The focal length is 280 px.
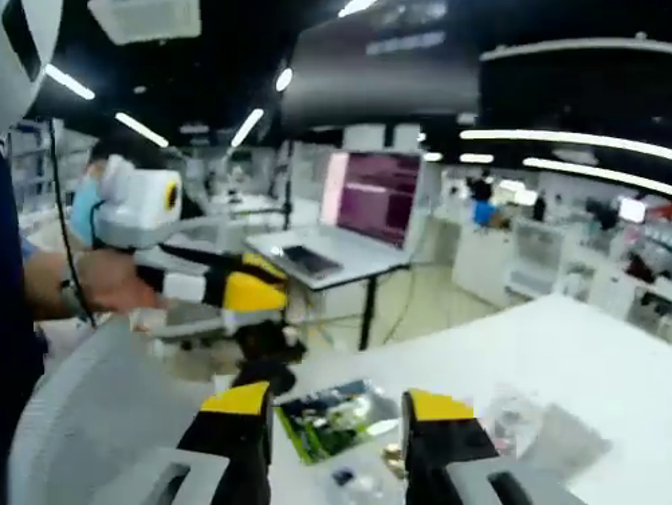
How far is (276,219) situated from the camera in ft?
5.283

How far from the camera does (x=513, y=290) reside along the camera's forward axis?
1.768 metres

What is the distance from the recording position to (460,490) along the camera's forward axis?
43 mm

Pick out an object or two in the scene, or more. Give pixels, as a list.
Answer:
- worktop (645, 421)

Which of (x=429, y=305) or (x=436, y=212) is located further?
(x=436, y=212)

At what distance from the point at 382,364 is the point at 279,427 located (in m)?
0.223

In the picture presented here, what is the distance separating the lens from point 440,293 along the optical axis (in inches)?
113.55

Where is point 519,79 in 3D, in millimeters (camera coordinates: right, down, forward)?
(2273, -2178, 2514)

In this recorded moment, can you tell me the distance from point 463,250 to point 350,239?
252.7 centimetres

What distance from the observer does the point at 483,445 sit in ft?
0.198

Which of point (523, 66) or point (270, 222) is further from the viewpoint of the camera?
point (523, 66)

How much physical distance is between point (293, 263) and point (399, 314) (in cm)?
197.1

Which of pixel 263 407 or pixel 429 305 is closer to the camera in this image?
pixel 263 407

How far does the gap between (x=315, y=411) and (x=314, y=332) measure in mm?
1679

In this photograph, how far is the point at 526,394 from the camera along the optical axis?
36.6 centimetres

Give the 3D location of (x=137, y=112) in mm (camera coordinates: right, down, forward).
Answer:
(-3082, -2193, 3219)

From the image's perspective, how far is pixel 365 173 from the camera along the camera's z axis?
717 mm

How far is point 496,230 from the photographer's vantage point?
2.462m
